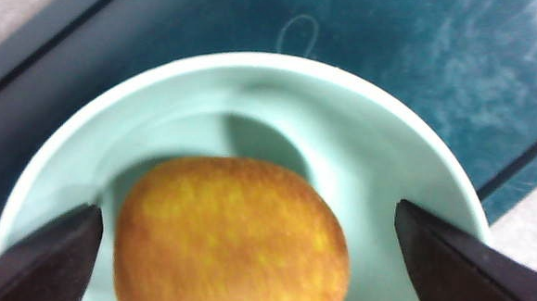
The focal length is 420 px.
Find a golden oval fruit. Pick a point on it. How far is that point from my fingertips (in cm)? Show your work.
Where the fingertips would meet: pixel (254, 214), depth ~ 12.3 cm
Golden oval fruit: pixel (230, 246), depth ~ 10.8 cm
Forward = object depth - fingertip depth = 10.8 - 12.3 = -1.5 cm
Right of the fingertips ~ -0.6 cm
Down from the fingertips ~ 0.5 cm
Straight-line distance = sqrt(forward**2 + right**2 + down**2) = sqrt((-1.5)**2 + (-0.6)**2 + 0.5**2) = 1.7 cm
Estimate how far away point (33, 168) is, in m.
0.10
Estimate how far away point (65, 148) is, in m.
0.10
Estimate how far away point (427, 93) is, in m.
0.16
